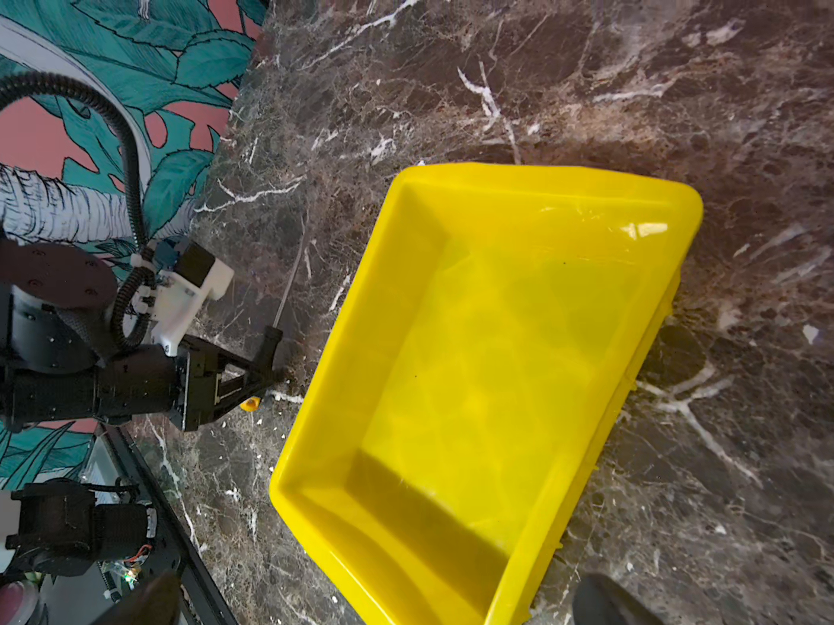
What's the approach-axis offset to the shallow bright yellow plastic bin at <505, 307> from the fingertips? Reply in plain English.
The along-axis distance from the fingertips to the shallow bright yellow plastic bin at <505, 307> works out to 0.207 meters.
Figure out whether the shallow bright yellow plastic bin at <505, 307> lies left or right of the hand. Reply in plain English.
In this image, the shallow bright yellow plastic bin at <505, 307> sits on the gripper's right.
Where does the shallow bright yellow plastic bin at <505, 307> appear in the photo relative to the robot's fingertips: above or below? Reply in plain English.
The shallow bright yellow plastic bin at <505, 307> appears above the robot's fingertips in the photo.
